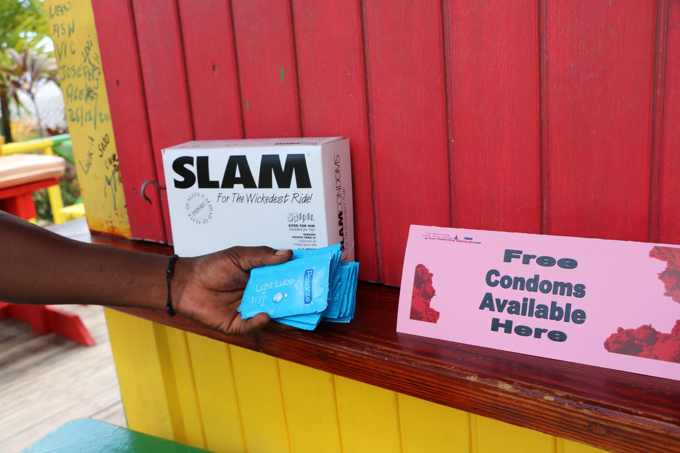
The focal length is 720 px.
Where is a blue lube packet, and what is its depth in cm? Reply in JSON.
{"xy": [288, 288], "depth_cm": 62.6}
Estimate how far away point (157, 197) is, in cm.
87.1
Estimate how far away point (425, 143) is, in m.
0.66
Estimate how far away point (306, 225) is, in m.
0.68
